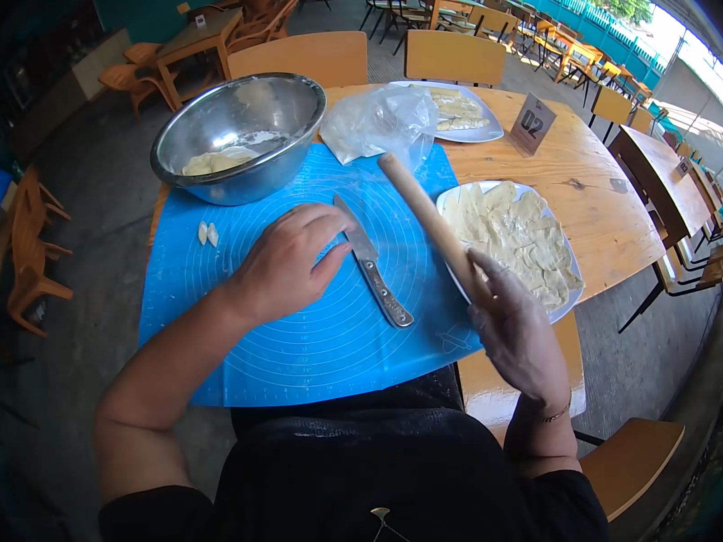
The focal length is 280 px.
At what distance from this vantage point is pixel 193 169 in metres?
0.36

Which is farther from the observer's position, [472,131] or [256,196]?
[472,131]

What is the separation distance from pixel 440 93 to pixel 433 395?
606 millimetres

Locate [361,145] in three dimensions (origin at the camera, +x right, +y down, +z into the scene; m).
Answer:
(0.000, -0.200, 0.410)

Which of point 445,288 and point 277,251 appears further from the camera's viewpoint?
point 445,288

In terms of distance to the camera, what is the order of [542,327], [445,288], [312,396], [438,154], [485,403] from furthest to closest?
1. [485,403]
2. [438,154]
3. [445,288]
4. [312,396]
5. [542,327]

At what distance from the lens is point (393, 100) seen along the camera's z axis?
0.982ft

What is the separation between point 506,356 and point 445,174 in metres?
0.32

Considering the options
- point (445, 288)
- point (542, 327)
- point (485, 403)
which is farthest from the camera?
point (485, 403)

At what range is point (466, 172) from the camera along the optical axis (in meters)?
0.43

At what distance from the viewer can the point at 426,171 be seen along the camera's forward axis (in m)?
0.42

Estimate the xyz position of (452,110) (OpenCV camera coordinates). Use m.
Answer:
(0.179, -0.320, 0.465)

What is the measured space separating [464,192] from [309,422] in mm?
371

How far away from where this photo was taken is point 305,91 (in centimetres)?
35.6

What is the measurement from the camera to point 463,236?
14.57 inches

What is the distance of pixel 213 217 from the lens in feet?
1.23

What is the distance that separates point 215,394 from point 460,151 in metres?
0.54

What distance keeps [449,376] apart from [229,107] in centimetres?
65.4

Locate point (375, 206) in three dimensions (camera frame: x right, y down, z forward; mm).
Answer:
(20, -92, 389)

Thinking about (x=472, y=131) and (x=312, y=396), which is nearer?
(x=312, y=396)

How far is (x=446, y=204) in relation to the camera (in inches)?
14.64

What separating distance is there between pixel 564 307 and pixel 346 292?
0.31 meters

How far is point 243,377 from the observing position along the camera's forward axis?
0.29 m
